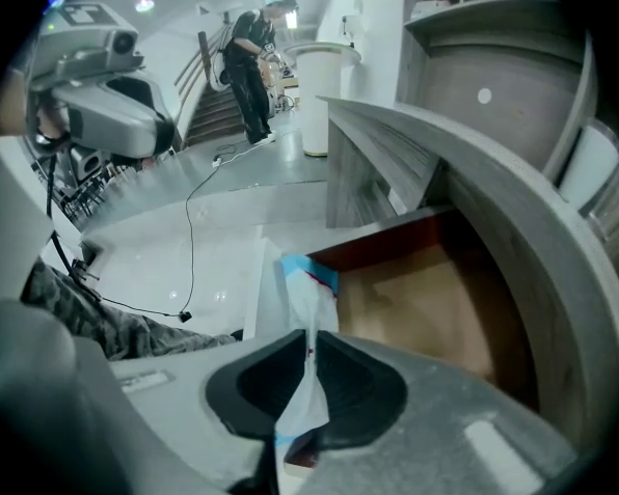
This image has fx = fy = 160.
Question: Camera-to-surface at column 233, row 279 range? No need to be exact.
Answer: Maybe 91 cm.

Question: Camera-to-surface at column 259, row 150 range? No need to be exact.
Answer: Maybe 132 cm.

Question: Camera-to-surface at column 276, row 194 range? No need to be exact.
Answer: Maybe 93 cm.

